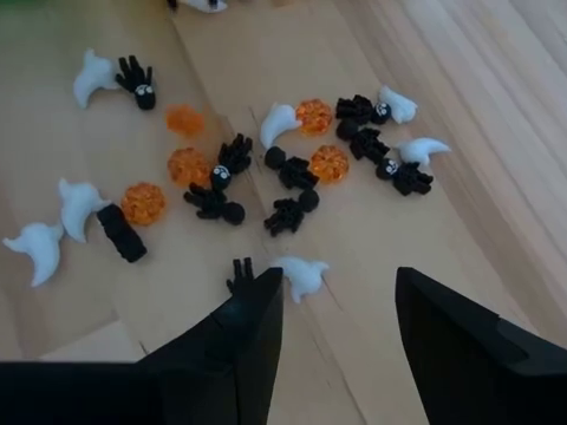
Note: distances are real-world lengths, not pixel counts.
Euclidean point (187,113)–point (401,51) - 15.8 centimetres
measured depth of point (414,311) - 8.7 centimetres
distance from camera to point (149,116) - 23.7 centimetres
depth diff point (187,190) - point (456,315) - 15.3 centimetres
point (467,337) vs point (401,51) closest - point (467,337)
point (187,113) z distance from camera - 24.0 centimetres
